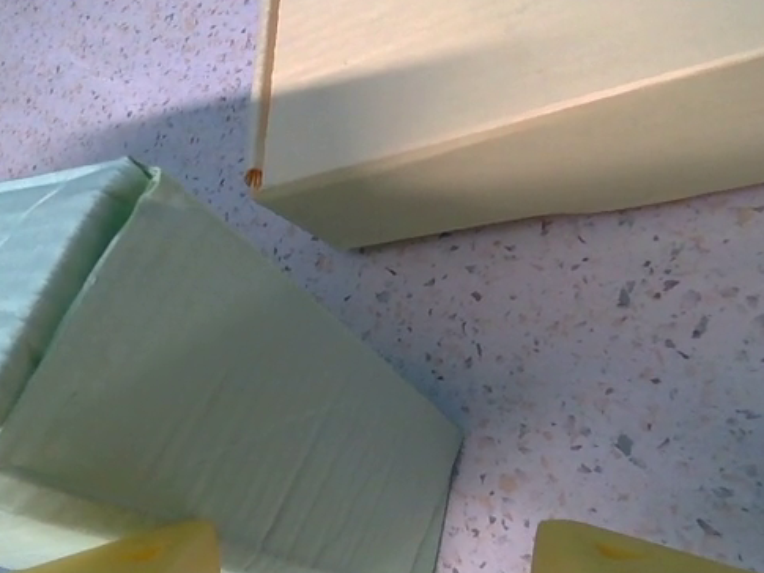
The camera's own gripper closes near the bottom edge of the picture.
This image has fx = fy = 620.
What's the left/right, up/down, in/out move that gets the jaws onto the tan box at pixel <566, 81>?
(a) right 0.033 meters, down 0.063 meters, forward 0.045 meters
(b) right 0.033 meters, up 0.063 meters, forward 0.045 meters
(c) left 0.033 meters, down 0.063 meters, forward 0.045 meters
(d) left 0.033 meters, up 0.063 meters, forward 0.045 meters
b
